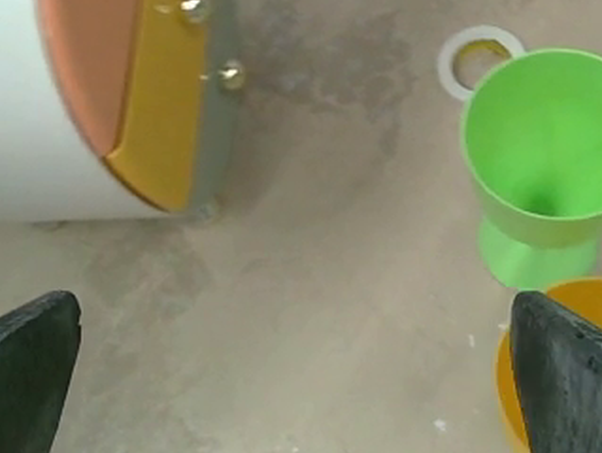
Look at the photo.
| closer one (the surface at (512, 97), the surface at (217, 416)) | surface at (512, 97) |
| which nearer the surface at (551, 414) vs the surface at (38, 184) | surface at (551, 414) |
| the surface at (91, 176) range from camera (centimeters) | 36.8 |
